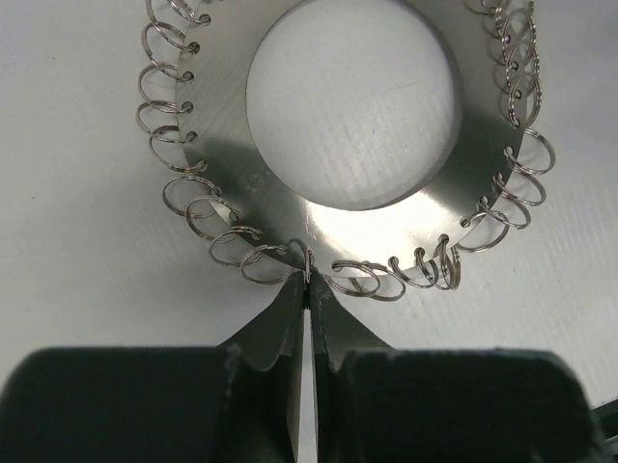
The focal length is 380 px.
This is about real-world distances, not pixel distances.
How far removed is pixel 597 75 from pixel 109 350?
20.0 cm

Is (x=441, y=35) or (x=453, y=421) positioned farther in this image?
(x=441, y=35)

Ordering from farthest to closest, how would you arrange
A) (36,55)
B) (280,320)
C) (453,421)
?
(36,55)
(280,320)
(453,421)

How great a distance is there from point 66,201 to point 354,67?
12.7 cm

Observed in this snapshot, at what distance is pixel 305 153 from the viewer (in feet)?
0.501

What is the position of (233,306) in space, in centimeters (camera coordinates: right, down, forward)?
(-3.3, 2.9, 15.9)

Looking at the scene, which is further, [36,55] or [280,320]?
[36,55]

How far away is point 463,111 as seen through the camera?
0.154 metres

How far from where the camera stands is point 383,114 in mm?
153

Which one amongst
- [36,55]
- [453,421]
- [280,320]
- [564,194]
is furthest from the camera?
[564,194]

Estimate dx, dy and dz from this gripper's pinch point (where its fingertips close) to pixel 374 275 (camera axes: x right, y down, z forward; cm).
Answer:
(2.8, -0.1, 0.9)

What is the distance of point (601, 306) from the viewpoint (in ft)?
0.559

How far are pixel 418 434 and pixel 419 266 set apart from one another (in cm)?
13.7

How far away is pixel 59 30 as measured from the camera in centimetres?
14.1

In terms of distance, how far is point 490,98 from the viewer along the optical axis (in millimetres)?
154

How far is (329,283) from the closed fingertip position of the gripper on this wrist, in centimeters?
1.4

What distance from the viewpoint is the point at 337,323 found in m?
0.093

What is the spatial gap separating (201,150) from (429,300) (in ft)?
0.374

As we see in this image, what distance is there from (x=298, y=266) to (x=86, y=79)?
110 millimetres

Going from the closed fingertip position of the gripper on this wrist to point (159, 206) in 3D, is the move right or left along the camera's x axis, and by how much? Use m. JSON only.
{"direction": "left", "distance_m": 0.059}

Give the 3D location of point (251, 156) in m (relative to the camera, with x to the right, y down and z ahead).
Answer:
(-0.024, -0.032, 0.151)

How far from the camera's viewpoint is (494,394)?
1.22 inches

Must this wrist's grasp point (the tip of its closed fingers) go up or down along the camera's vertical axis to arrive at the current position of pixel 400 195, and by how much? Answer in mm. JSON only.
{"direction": "up", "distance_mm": 35}

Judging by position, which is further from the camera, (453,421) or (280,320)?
(280,320)

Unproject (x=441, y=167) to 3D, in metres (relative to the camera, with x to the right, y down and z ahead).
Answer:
(0.054, -0.029, 0.156)

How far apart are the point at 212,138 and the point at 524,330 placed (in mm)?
159

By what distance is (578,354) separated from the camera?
0.567 feet
